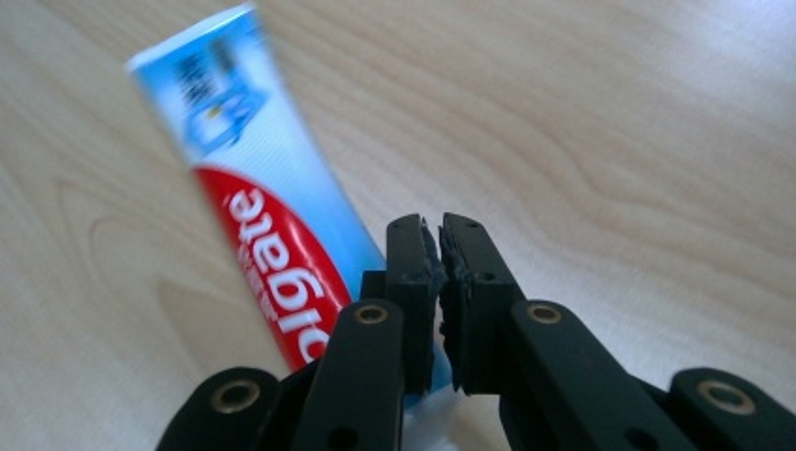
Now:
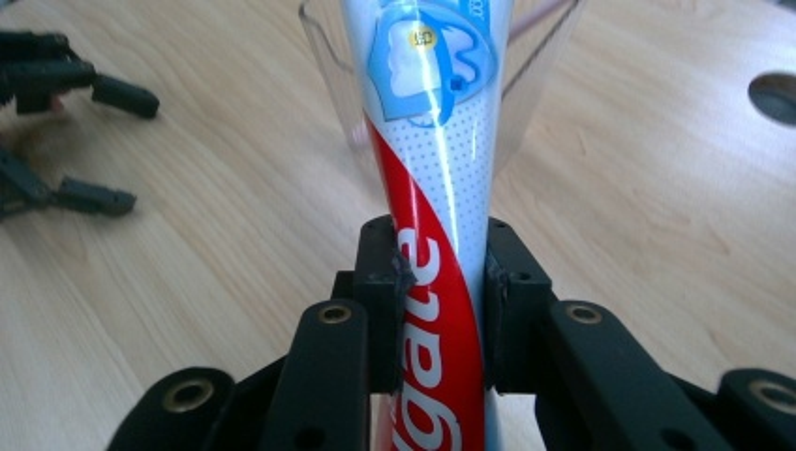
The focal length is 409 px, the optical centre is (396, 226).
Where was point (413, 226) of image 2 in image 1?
moved
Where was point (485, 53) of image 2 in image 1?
moved
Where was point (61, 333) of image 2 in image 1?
out of view
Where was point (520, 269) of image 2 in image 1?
on the gripper
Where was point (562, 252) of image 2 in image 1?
out of view
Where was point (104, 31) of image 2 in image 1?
out of view
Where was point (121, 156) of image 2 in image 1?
out of view
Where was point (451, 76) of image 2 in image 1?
moved
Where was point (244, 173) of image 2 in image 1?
out of view
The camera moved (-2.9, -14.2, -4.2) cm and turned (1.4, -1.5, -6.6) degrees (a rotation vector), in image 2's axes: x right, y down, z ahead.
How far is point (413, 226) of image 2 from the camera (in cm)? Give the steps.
Match in image 1: it moved, so can't triangulate
Depth ≈ 8.2 cm
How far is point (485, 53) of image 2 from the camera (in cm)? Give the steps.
Match in image 1: it moved, so can't triangulate
Depth ≈ 8.0 cm
